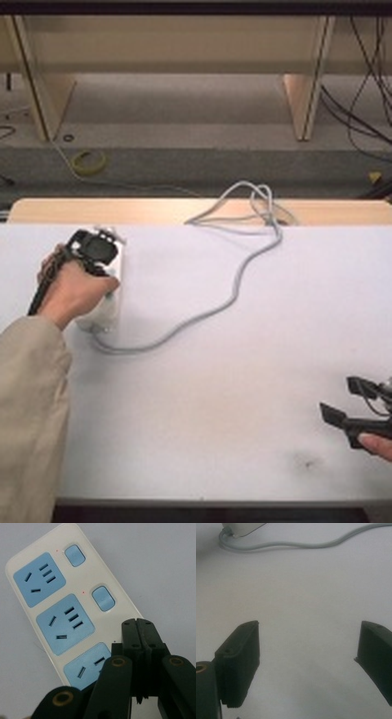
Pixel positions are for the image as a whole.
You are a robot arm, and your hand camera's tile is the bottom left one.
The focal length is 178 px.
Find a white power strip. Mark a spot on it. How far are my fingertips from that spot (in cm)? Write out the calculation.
Where the fingertips would meet: at (136, 632), depth: about 11.4 cm
White power strip: at (50, 616), depth: about 12.8 cm
Ahead = object depth - fingertip depth = 12.8 - 11.4 = 1.4 cm
Right of the fingertips: about -6.1 cm
Down from the fingertips: about -1.1 cm
Total distance = sqrt(ahead^2 + right^2 + down^2) = sqrt(1.4^2 + (-6.1)^2 + (-1.1)^2) = 6.4 cm
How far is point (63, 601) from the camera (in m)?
0.128
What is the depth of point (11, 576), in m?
0.138
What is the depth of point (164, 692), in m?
0.072
